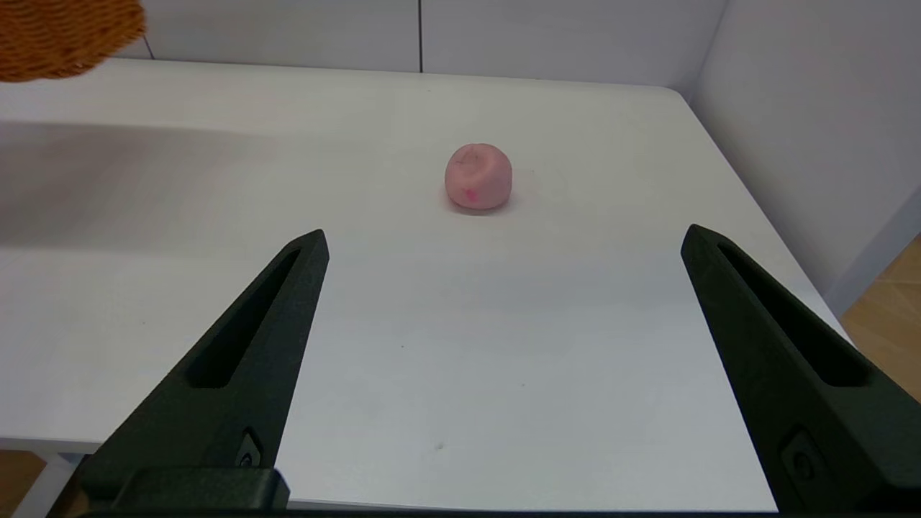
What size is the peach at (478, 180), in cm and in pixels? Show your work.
Physical span ≈ 6.1 cm
Edges: (478, 143), (478, 211)
Span in the image = 211 - 143 = 68 px
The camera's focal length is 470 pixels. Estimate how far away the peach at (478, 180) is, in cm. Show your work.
Distance from the camera = focal length × physical span / span in the image = 470 × 6.1 / 68 = 42.2 cm
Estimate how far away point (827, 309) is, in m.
0.34
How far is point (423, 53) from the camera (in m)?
0.66
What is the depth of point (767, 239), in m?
0.39
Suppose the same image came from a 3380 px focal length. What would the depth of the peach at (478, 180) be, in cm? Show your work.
Distance from the camera = focal length × physical span / span in the image = 3380 × 6.1 / 68 = 303.2 cm
